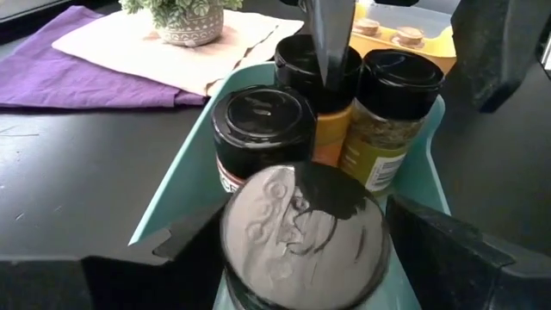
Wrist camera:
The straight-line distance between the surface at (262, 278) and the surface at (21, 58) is 417 mm.
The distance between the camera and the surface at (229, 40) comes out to 388 mm.
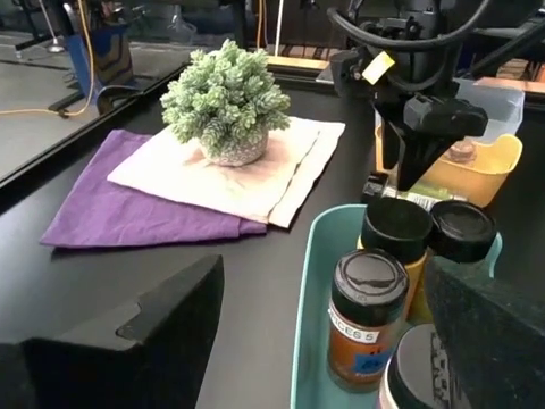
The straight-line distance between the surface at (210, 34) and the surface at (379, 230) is 3136 mm.
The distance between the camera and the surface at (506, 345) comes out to 66 mm.
